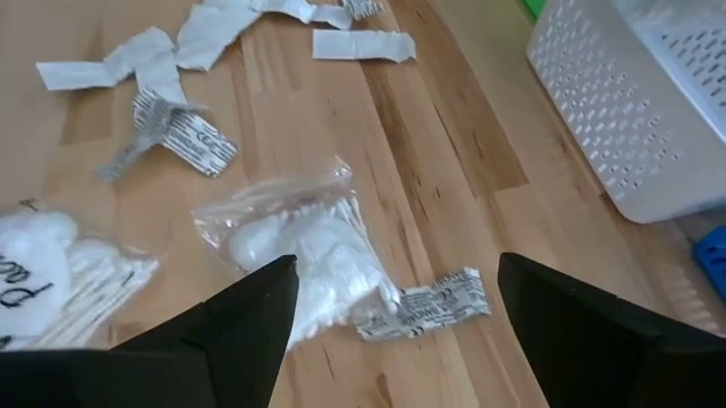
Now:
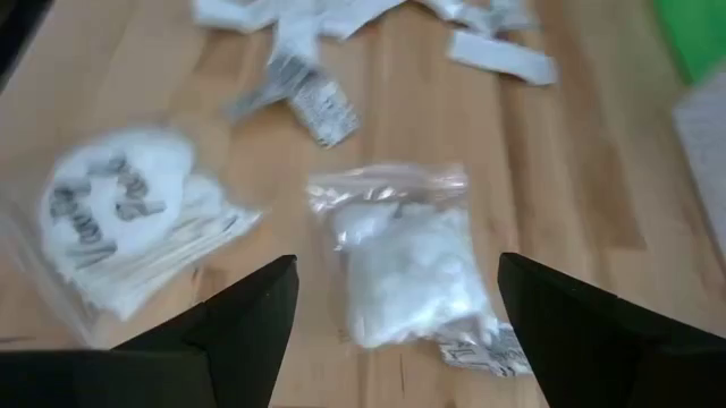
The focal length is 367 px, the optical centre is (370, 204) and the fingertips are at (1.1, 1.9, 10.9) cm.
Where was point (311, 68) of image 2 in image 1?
[174, 106]
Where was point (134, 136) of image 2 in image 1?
[5, 224]
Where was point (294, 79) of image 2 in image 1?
[162, 121]
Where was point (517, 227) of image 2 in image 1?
[407, 197]
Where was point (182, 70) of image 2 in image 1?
[49, 144]
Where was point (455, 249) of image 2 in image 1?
[344, 237]
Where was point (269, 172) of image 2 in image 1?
[160, 217]
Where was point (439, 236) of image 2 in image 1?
[327, 229]
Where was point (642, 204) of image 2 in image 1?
[517, 142]
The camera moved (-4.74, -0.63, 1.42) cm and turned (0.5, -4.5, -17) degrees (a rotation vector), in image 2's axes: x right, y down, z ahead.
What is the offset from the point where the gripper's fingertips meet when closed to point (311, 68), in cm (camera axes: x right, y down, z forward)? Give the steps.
Same point in image 1: (174, 106)
Lens distortion: small
Corrected for the turn = (174, 106) rotated by (-0.5, 4.5, 17) degrees = (244, 66)
Shift in x = 244 − 311 = -67 px
Pixels from centre = 244 − 370 = -126 px
Depth = (focal length × move right − pixels from centre × move ahead) / shift = (367 × (-4.74) − (-126) × 1.42) / (-67) = (-1739.58 − (-178.92)) / (-67) = -1560.66 / (-67) = 23.3 cm
Right of the camera = (x − centre x) × depth / focal length = (311 − 370) × 23.3 / 367 = -3.7 cm
Down from the camera = (y − centre y) × depth / focal length = (68 − 204) × 23.3 / 367 = -8.6 cm
Offset = (right, down, depth) − fingertips = (-3.7, -8.6, 23.3) − (1.1, 1.9, 10.9) = (-4.8, -10.5, 12.4) cm
Would the fingertips close on that exact spot? no
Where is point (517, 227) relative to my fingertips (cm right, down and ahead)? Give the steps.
Same point in image 1: (407, 197)
Lens distortion: small
Corrected for the turn = (407, 197) rotated by (-0.5, 4.5, 17) degrees = (436, 216)
Shift in x = 436 − 517 = -81 px
Pixels from centre = 436 − 370 = 66 px
Depth = (focal length × move right − pixels from centre × move ahead) / shift = (367 × (-4.74) − 66 × 1.42) / (-81) = (-1739.58 − 93.72) / (-81) = -1833.3 / (-81) = 22.6 cm
Right of the camera = (x − centre x) × depth / focal length = (517 − 370) × 22.6 / 367 = 9.1 cm
Down from the camera = (y − centre y) × depth / focal length = (227 − 204) × 22.6 / 367 = 1.4 cm
Offset = (right, down, depth) − fingertips = (9.1, 1.4, 22.6) − (1.1, 1.9, 10.9) = (8.0, -0.5, 11.7) cm
Would the fingertips close on that exact spot? no
